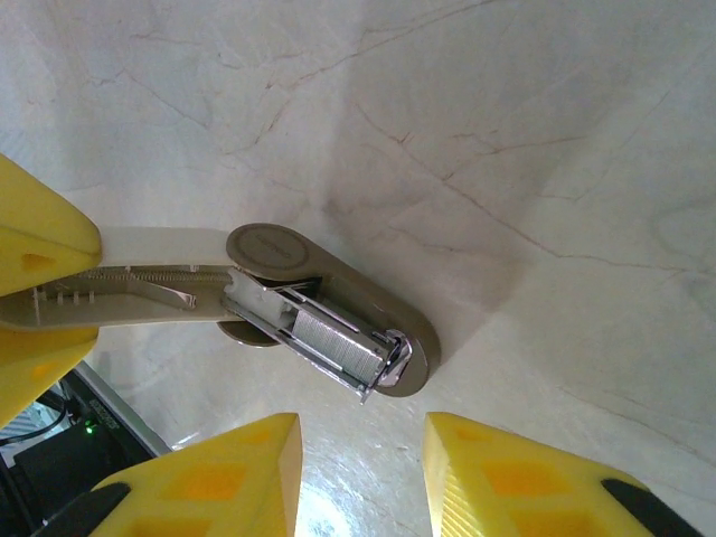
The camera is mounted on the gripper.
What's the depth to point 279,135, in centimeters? 13.5 cm or so.
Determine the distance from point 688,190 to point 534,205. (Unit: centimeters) ~2.6 cm
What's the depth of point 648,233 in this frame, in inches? Around 3.1 in.
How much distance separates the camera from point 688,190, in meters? 0.074 m, roughly.
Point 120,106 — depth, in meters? 0.195 m or so.
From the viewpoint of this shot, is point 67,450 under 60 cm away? Yes.
